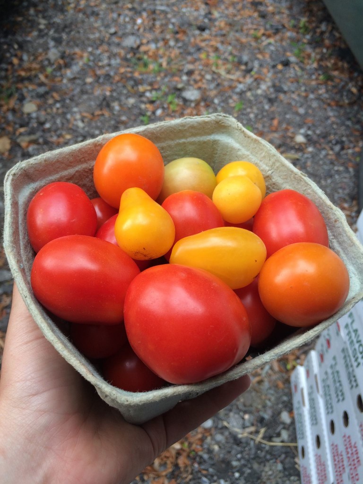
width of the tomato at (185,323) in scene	3.9 cm
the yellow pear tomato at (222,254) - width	1.9 cm
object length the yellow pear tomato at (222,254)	3.4 cm
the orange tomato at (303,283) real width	3.3 cm
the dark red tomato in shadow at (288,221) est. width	2.9 cm
